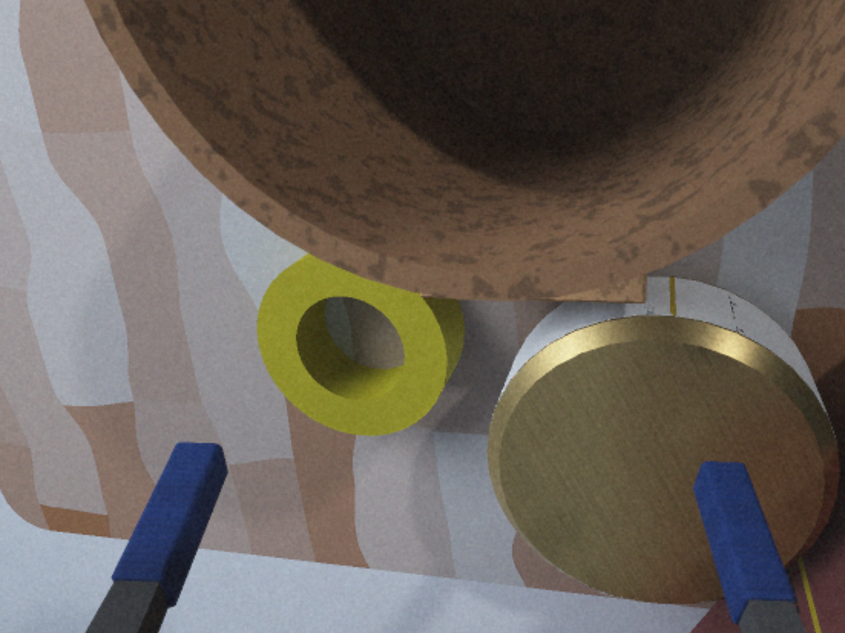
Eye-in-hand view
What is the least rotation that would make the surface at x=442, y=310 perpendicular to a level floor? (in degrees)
1
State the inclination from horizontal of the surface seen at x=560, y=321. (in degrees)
90
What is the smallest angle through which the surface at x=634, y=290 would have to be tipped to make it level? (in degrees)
1
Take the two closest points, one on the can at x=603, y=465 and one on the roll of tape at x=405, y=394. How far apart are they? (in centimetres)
1.6
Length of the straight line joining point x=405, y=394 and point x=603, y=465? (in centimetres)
5.9
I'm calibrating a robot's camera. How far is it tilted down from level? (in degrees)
60
